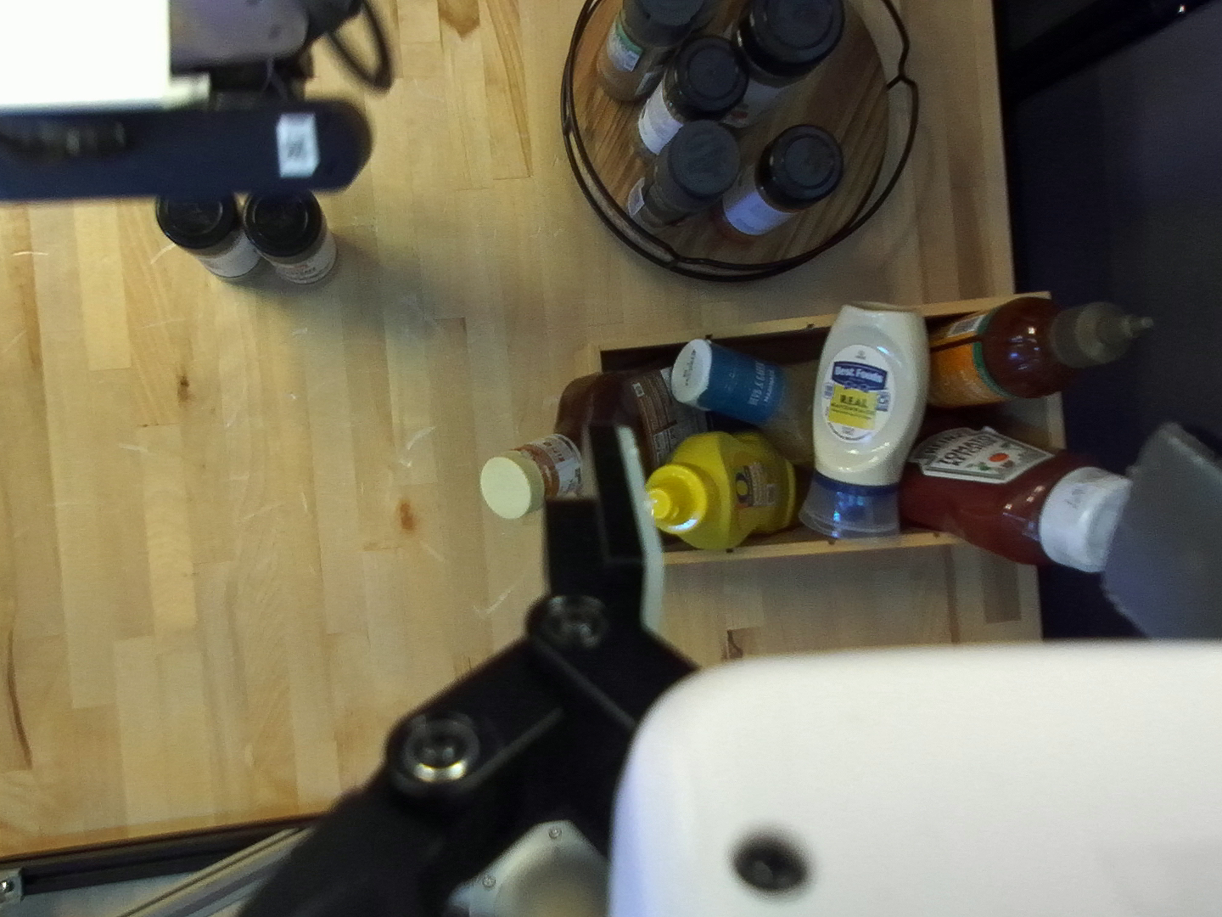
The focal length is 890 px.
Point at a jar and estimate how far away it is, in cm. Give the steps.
Location: (794, 177)
Endpoints: (756, 162), (804, 209)
Apparent size = sqrt((804 - 756)^2 + (209 - 162)^2) = 67 px
Actual size: about 3.9 cm
Distance = focal length * actual size / apparent size = 890 * 3.9 / 67 = 51.8 cm
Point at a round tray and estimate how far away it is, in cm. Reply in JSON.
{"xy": [845, 100], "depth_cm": 62.5}
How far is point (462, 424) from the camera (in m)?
0.623
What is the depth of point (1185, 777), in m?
0.073
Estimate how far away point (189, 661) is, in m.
0.603
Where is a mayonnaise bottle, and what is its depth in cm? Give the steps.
Location: (873, 357)
Endpoints: (853, 537), (882, 304)
Apparent size = sqrt((882 - 853)^2 + (537 - 304)^2) = 235 px
Actual size: about 13.8 cm
Distance = focal length * actual size / apparent size = 890 * 13.8 / 235 = 52.3 cm
